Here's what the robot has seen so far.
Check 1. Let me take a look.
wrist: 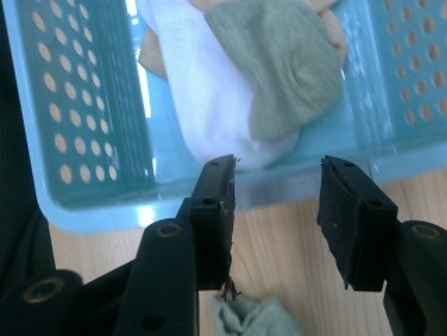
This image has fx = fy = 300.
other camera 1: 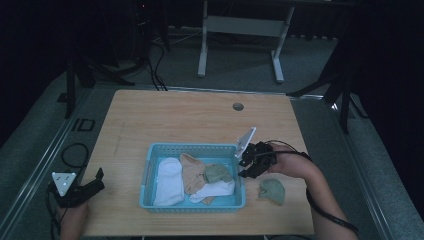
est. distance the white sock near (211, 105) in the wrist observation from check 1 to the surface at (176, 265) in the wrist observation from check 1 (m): 0.14
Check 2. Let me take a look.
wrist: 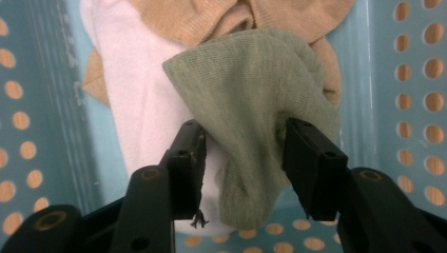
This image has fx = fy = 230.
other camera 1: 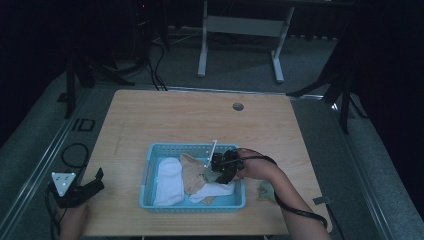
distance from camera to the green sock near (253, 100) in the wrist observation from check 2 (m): 0.10
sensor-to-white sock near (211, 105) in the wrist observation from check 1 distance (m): 0.19
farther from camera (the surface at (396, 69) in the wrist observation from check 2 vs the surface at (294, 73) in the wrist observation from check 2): surface at (396, 69) in the wrist observation from check 2
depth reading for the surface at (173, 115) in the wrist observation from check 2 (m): 0.11
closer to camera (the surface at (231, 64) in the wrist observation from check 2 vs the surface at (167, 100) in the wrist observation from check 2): surface at (231, 64) in the wrist observation from check 2
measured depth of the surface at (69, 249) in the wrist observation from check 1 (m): 0.22
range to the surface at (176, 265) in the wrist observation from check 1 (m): 0.06
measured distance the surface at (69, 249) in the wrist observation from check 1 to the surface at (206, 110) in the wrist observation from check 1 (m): 0.14
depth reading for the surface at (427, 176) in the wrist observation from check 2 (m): 0.11
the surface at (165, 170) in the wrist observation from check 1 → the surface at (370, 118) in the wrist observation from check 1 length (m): 0.15
